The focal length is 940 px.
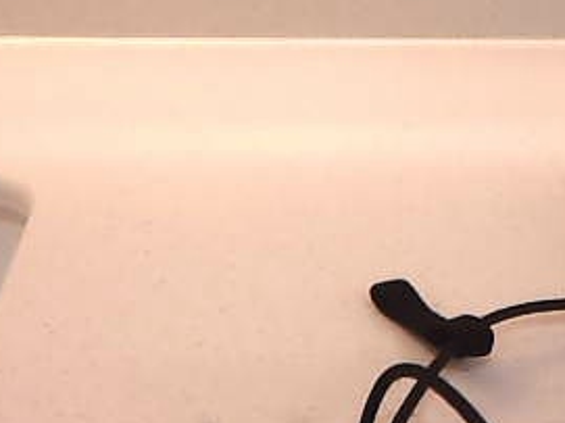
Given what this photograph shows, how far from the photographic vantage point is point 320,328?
0.310 m

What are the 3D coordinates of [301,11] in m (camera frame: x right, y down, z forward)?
(0.010, -0.110, 0.513)

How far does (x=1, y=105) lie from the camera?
449 millimetres

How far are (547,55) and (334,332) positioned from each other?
27.0 centimetres

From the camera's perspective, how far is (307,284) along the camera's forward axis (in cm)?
33.0

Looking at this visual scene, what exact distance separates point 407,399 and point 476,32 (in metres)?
0.296

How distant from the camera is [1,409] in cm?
28.0

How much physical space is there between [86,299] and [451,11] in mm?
286

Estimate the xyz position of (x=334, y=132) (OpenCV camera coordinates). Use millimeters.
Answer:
(24, -36, 428)

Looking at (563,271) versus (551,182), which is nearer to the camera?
(563,271)

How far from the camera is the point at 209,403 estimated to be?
28.1 cm

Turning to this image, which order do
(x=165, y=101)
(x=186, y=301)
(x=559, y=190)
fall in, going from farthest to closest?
1. (x=165, y=101)
2. (x=559, y=190)
3. (x=186, y=301)

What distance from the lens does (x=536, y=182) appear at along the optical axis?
39.1 centimetres

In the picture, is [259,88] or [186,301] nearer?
[186,301]

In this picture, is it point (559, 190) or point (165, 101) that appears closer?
point (559, 190)

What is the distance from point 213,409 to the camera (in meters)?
0.280

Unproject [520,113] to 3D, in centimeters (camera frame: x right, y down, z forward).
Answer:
(11.4, -4.7, 44.7)

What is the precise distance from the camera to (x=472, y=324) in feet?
0.987

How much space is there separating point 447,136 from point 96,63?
0.626ft

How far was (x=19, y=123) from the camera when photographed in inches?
17.09

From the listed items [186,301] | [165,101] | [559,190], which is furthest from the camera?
[165,101]

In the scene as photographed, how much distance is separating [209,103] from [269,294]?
0.508 feet

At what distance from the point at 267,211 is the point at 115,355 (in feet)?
0.312
